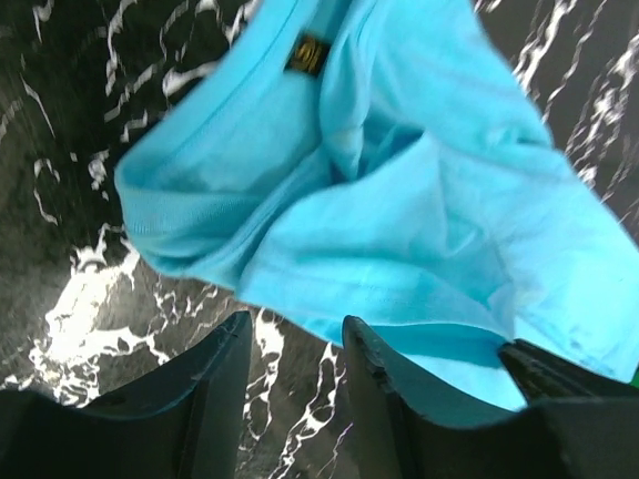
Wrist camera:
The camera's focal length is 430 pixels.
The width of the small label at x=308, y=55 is 1.4 centimetres.
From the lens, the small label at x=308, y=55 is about 18.1 centimetres away.
